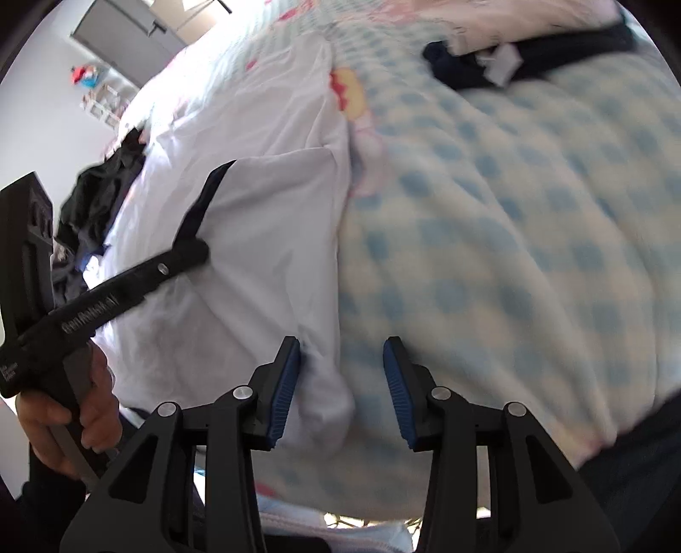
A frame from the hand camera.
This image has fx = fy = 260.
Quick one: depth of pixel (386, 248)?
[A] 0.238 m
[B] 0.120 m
B
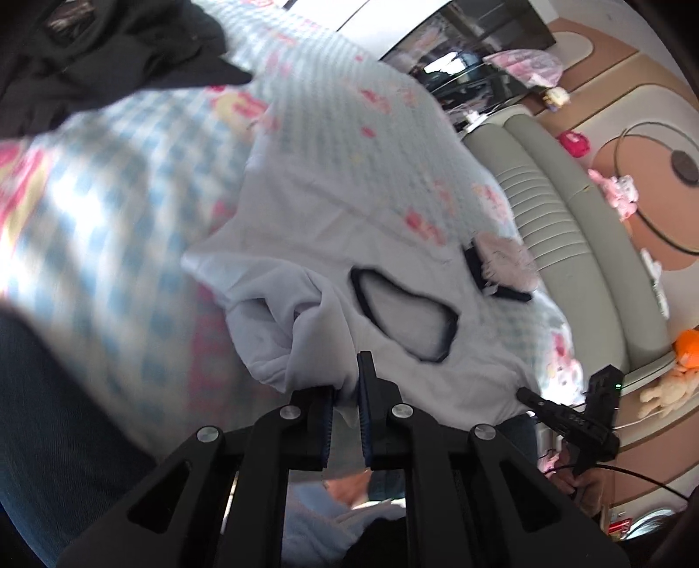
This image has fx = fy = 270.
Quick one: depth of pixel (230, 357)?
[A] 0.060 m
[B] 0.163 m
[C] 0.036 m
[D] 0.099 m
B
